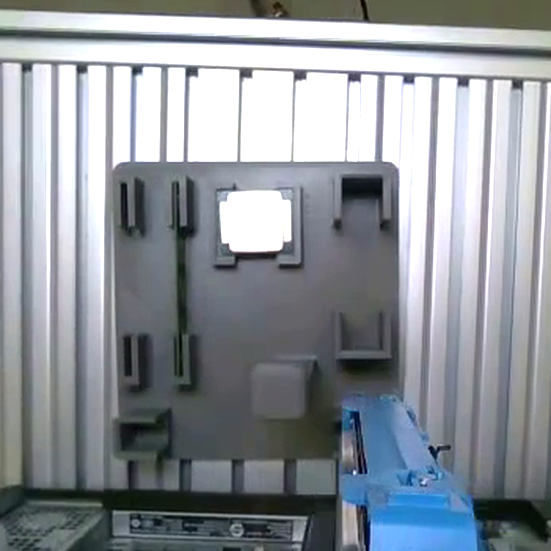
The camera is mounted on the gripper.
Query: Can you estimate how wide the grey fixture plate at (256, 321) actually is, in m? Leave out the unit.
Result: 0.207
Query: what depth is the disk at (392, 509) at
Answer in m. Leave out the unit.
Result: 0.114
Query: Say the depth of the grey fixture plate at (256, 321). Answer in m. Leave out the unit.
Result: 0.451
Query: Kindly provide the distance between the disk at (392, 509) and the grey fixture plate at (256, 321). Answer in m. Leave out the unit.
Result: 0.349
